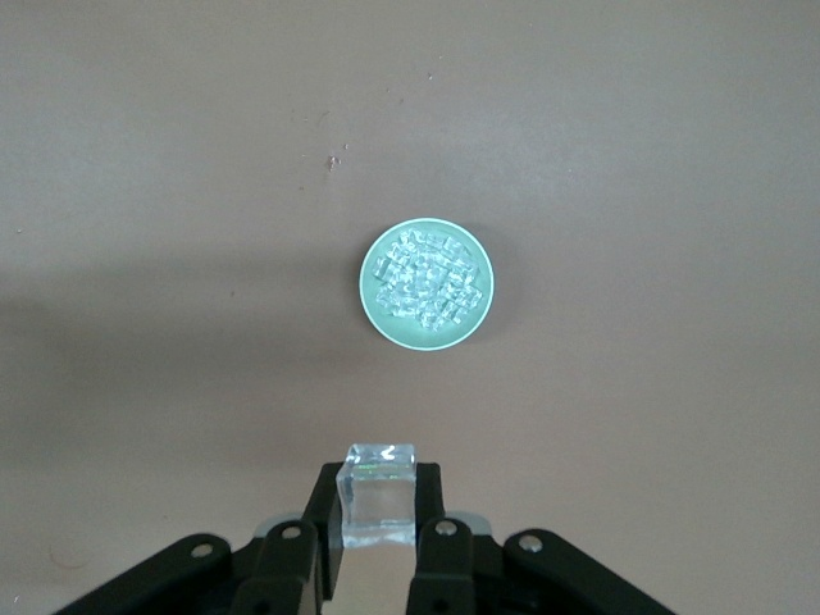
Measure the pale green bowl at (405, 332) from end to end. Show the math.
Physical size ≈ 13.4 cm
Opposite edges: (379, 331), (473, 237)
Apparent size = √((473 - 379)² + (331 - 237)²) = 133 px
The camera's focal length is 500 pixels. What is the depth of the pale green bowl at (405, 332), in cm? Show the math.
Depth = focal length × physical size / apparent size = 500 × 13.4 / 133 = 50.4 cm
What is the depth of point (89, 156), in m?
0.526
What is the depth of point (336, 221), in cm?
53.3
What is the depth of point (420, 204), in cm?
52.7
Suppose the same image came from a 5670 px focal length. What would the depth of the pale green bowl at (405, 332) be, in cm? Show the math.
Depth = focal length × physical size / apparent size = 5670 × 13.4 / 133 = 571.3 cm
